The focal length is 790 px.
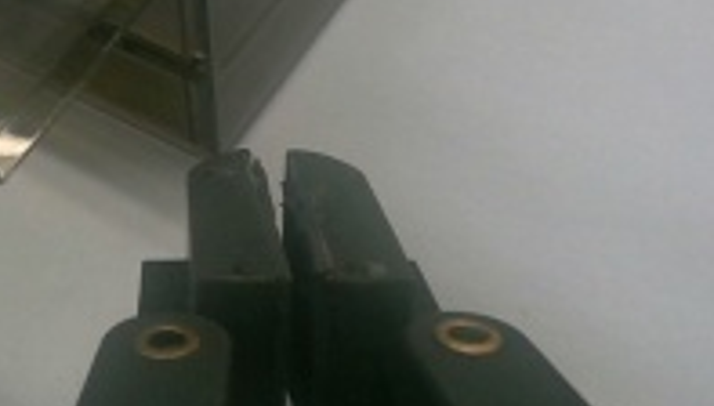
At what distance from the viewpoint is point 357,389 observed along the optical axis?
0.08 metres

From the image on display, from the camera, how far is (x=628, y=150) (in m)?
0.23

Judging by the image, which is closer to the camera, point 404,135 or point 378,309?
point 378,309

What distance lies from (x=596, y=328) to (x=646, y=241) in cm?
2.9

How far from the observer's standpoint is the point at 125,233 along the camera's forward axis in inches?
7.75

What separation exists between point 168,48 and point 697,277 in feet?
0.46

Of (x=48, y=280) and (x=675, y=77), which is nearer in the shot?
(x=48, y=280)

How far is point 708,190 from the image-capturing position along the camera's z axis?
0.22m

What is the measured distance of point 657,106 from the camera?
0.778ft

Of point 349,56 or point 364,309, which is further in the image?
point 349,56

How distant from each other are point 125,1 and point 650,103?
156 millimetres

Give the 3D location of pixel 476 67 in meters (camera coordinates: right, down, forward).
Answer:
(0.033, -0.039, 0.238)

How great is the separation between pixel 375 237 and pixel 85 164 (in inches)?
5.50

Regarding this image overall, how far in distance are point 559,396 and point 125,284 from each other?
0.462ft

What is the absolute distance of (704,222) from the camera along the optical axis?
218mm

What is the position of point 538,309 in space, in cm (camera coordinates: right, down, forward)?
(4.2, 2.6, 19.9)

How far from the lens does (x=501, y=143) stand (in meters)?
0.23

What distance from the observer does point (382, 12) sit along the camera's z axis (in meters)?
0.25

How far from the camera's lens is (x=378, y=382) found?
8.3cm

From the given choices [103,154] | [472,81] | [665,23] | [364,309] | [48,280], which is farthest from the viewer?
[665,23]

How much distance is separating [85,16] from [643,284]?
0.15 meters

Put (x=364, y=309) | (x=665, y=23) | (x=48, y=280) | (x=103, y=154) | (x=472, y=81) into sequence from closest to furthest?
(x=364, y=309) < (x=48, y=280) < (x=103, y=154) < (x=472, y=81) < (x=665, y=23)

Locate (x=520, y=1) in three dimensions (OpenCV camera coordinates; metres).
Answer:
(0.048, -0.061, 0.254)
